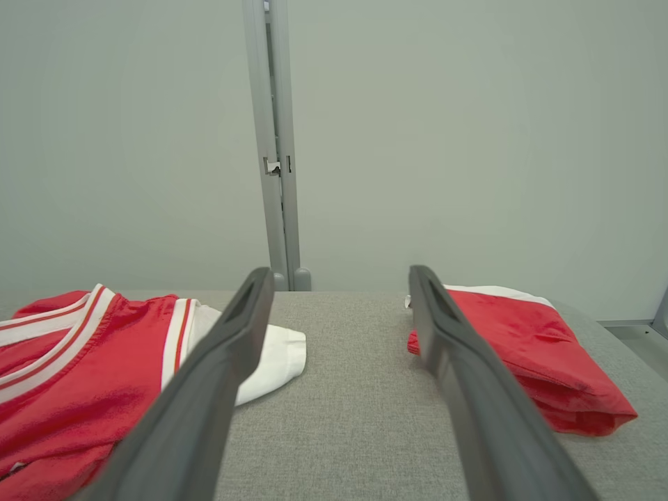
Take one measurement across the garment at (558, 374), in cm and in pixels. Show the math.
Real size ≈ 15.6 cm
Opposite edges: (490, 287), (605, 434)
Size in the image = √((605 - 490)² + (434 - 287)²) = 187 px
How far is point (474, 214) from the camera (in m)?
0.727
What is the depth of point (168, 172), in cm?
68.6
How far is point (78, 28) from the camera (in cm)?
58.4
